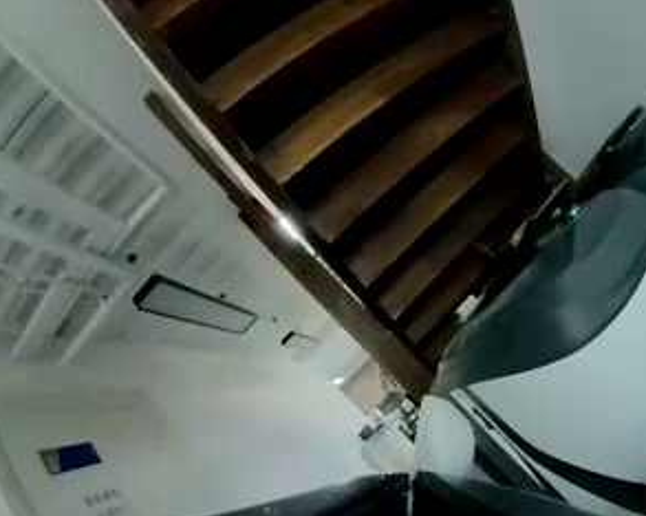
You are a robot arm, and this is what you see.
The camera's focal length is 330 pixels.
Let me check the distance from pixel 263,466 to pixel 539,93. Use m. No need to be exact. About 3.03 metres.
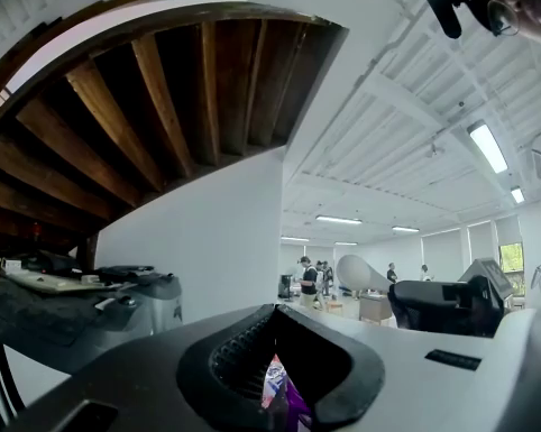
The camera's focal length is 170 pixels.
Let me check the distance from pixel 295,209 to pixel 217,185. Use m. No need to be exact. About 2.63 metres.
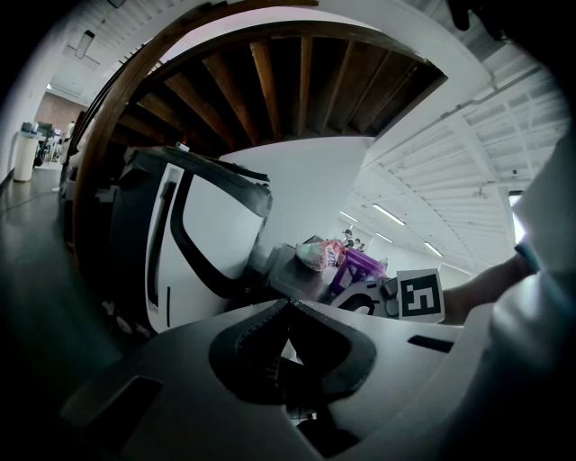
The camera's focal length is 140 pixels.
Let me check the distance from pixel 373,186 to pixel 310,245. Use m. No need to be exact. About 3.21 metres.
